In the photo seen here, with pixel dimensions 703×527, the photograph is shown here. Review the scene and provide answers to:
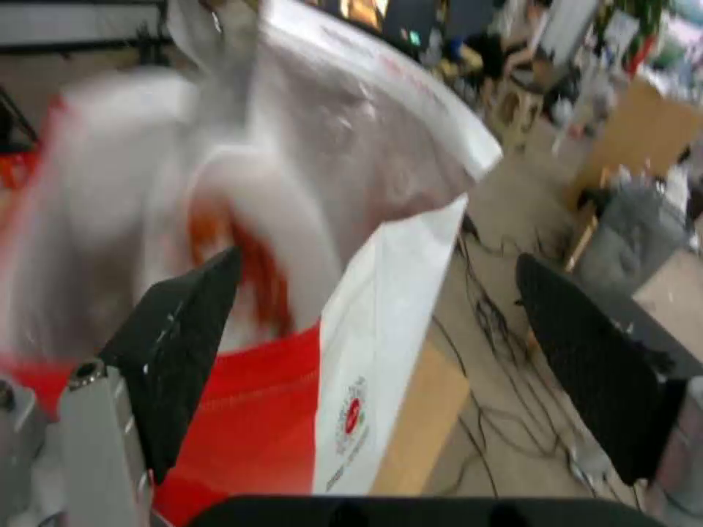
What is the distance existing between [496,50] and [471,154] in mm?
3663

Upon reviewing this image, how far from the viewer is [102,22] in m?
2.440

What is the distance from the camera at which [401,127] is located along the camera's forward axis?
353 millimetres

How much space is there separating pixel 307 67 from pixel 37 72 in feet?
8.833

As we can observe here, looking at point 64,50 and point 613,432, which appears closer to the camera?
point 613,432

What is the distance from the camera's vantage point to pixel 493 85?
3.566m

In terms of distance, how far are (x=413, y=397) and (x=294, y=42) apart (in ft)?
1.341

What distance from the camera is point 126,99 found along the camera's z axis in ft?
0.878

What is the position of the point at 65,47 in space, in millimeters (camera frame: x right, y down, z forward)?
(-1911, -1081, 2348)

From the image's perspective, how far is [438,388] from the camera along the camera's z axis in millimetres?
577

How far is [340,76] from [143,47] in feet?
9.571

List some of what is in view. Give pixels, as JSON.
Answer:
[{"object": "takeout bag", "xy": [380, 365]}, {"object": "white bowl", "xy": [241, 212]}]

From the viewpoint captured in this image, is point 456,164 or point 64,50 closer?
point 456,164

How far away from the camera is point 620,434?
86mm

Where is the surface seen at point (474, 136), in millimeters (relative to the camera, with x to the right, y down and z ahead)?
(107, -84, 313)

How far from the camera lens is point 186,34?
1809mm

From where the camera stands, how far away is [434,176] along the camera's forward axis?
1.096 feet

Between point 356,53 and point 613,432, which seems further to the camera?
point 356,53
